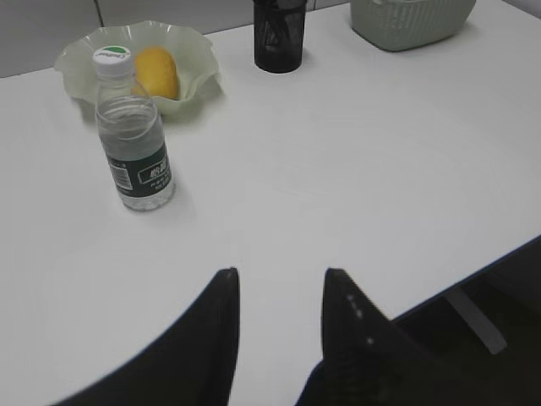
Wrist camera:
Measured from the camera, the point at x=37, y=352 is 34.4 cm away.
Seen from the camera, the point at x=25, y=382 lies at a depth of 32.8 cm.
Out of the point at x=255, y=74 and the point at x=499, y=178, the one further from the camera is the point at x=255, y=74.
